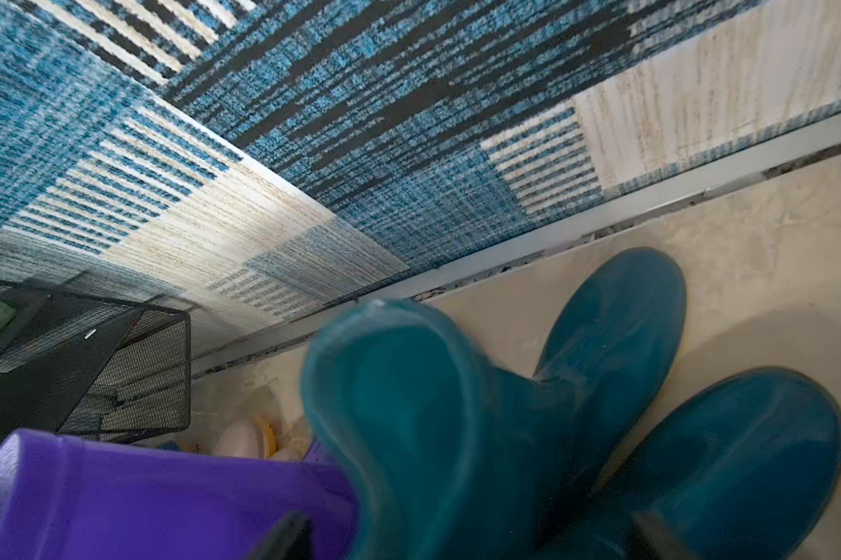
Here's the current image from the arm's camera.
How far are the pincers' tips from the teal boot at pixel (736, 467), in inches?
approx 7.4 in
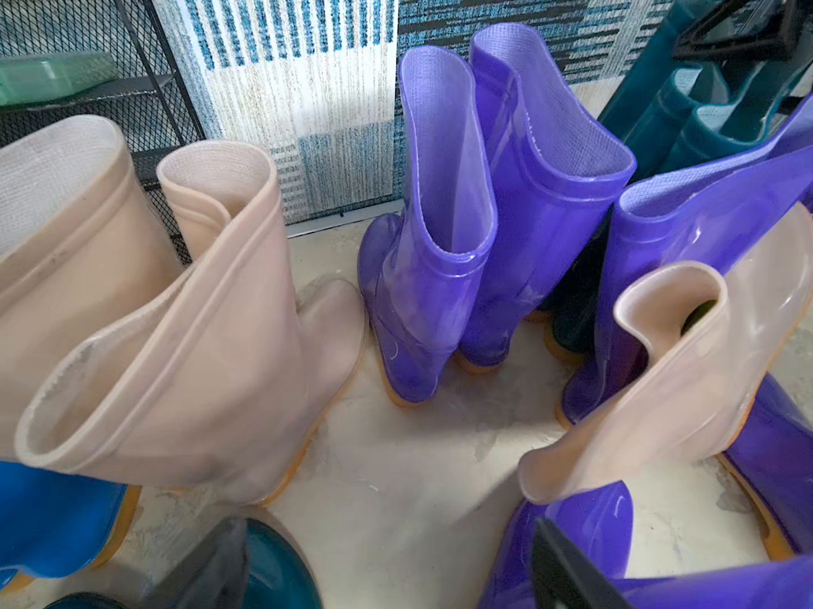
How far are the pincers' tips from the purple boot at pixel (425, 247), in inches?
approx 4.4 in
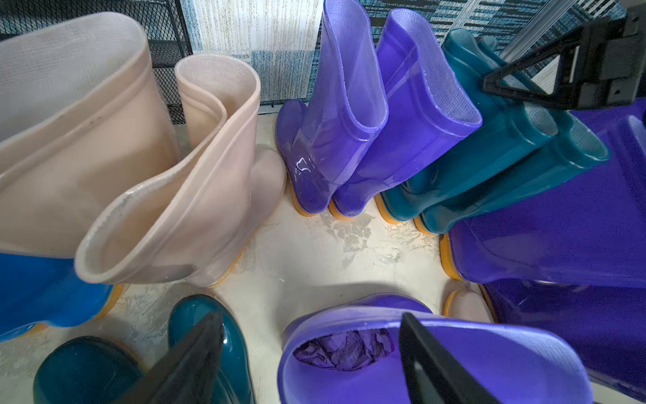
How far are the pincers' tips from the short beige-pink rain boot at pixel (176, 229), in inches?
approx 3.6 in
